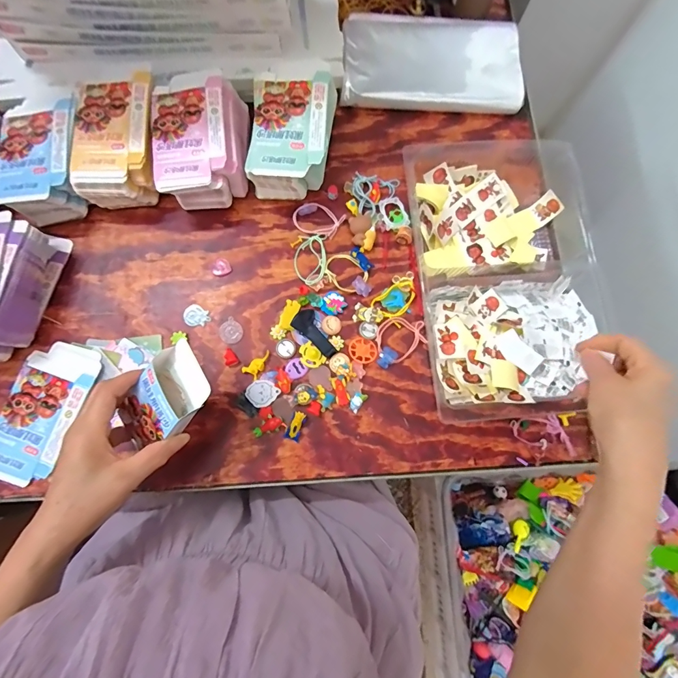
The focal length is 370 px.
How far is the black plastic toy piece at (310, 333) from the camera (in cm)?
44.3
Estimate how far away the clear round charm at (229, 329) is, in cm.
44.7
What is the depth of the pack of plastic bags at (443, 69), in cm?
52.4
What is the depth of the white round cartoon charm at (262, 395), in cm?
43.1
